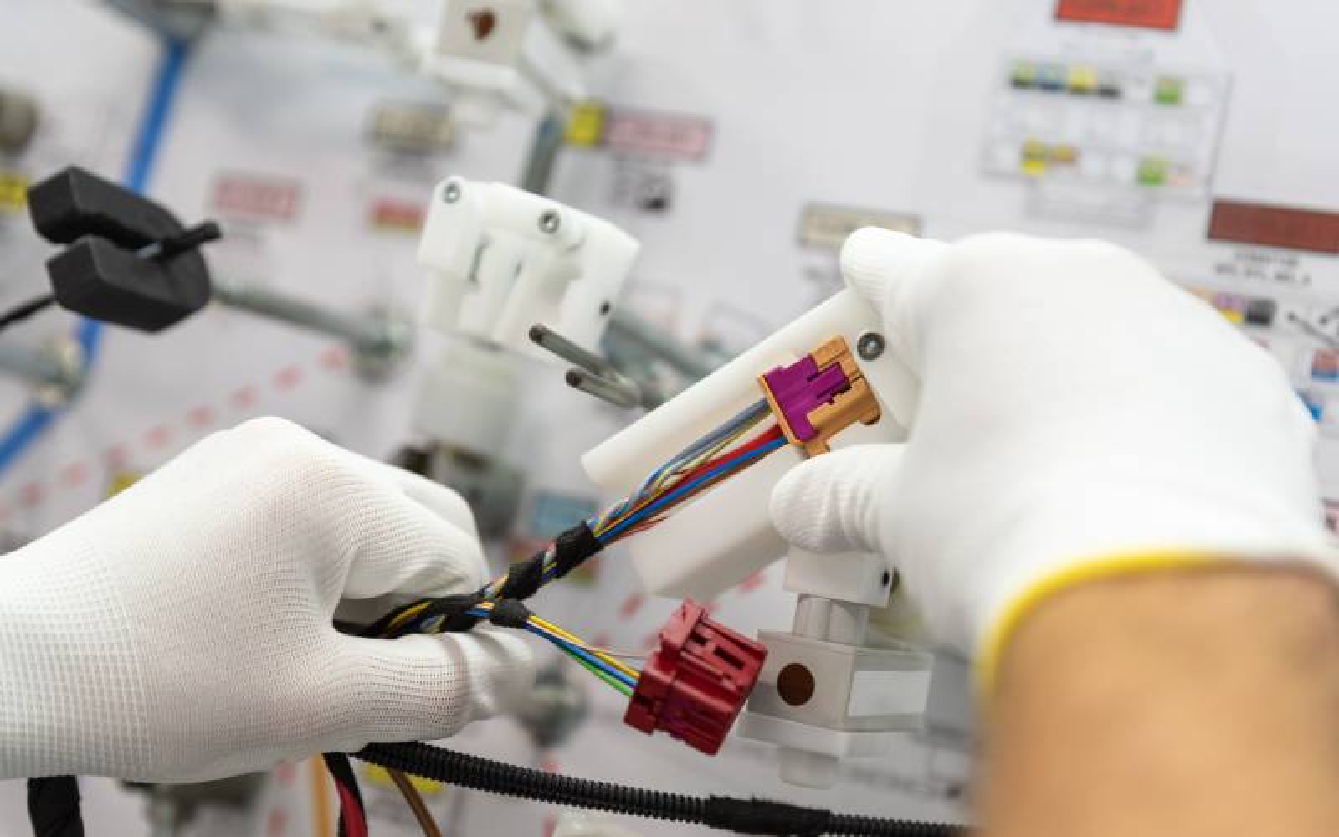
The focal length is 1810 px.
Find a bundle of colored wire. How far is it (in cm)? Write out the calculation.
Pixel: (628, 509)
Endpoints: (374, 633), (775, 426)
Apparent size = sqrt((775 - 374)**2 + (633 - 426)**2) = 451 px
True size ~ 12.5 cm
Distance = focal length * true size / apparent size = 1810 * 12.5 / 451 = 50.2 cm
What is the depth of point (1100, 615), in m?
0.338
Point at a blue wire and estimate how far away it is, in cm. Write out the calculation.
Pixel: (692, 486)
Endpoints: (600, 538), (784, 437)
Apparent size = sqrt((784 - 600)**2 + (538 - 437)**2) = 210 px
True size ~ 5.8 cm
Distance = focal length * true size / apparent size = 1810 * 5.8 / 210 = 50.0 cm
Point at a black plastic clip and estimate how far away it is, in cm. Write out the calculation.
Pixel: (119, 251)
Endpoints: (29, 191), (203, 307)
Apparent size = sqrt((203 - 29)**2 + (307 - 191)**2) = 209 px
True size ~ 6.5 cm
Distance = focal length * true size / apparent size = 1810 * 6.5 / 209 = 56.3 cm
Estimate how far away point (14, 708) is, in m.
0.433
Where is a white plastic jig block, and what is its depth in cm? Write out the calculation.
Pixel: (742, 501)
Endpoints: (635, 561), (879, 317)
Apparent size = sqrt((879 - 635)**2 + (561 - 317)**2) = 345 px
True size ~ 9.8 cm
Distance = focal length * true size / apparent size = 1810 * 9.8 / 345 = 51.4 cm
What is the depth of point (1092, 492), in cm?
36.0
